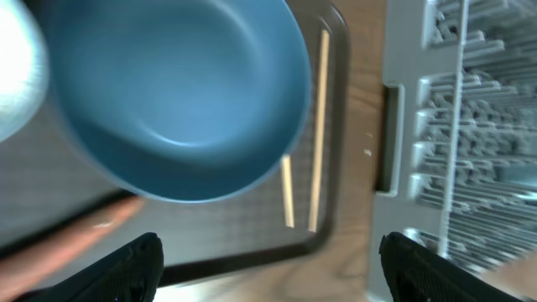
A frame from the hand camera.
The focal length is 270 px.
Prompt: On the screen, to get to the large dark blue bowl at (181, 79), which vertical direction does the black tray at (47, 179) need to take?
Response: up

Prompt: Left or right: which lateral move takes the gripper away from the black tray at (47, 179)?
Response: right

Prompt: Is 7cm of forward travel too little to carry the fingertips to the point where they line up with the black tray at (47, 179)? True or false?
Response: true

Prompt: If the large dark blue bowl at (181, 79) were picked up and set down at the black tray at (47, 179), which way would it have moved across the image: left or right?
Response: left

Prompt: Does a forward translation of 30cm leave the gripper's fingertips short of the point level with the large dark blue bowl at (181, 79)? True or false?
Response: false

